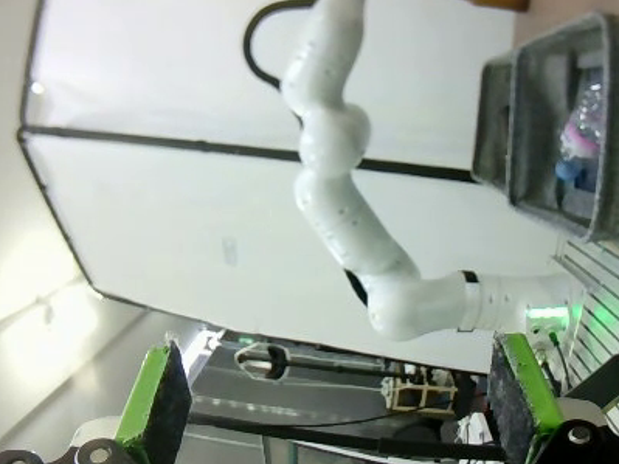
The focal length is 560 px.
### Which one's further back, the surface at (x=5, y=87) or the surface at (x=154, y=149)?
surface at (x=5, y=87)

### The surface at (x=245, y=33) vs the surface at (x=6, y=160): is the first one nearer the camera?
yes

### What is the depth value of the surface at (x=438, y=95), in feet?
4.7

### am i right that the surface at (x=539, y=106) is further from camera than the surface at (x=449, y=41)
no

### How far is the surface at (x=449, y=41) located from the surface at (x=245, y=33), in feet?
1.8

